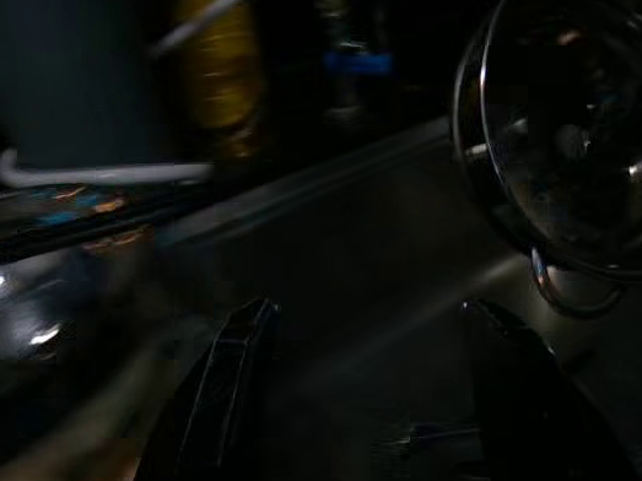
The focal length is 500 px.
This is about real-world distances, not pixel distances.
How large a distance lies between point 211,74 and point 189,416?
403 millimetres

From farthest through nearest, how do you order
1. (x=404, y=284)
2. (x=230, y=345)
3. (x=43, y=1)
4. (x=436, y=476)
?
(x=404, y=284), (x=436, y=476), (x=43, y=1), (x=230, y=345)

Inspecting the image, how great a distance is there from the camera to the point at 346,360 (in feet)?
1.59

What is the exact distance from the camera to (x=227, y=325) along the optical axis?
96 millimetres

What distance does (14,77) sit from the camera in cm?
31.7

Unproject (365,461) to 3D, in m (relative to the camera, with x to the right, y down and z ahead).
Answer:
(0.037, 0.185, 0.410)

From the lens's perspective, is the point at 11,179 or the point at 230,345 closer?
the point at 230,345

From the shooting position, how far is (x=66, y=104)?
329mm

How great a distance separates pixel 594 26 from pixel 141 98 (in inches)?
11.13

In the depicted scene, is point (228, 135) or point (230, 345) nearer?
point (230, 345)

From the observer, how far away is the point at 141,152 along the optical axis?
1.176 ft

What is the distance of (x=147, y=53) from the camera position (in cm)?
37.4

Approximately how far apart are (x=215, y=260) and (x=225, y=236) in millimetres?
26

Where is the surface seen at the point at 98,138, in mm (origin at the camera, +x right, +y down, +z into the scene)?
(-148, -68, 341)

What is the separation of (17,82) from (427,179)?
0.34 m

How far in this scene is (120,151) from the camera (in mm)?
349

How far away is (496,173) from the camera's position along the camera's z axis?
0.688 feet

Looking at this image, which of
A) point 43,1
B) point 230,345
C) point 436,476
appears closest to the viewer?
point 230,345

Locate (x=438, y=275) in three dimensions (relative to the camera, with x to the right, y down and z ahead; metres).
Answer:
(0.127, 0.038, 0.538)

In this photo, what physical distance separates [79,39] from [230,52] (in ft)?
0.45

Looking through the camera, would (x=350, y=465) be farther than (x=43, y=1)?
Yes

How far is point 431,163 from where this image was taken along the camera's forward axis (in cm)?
49.2

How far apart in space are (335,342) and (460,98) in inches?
12.43
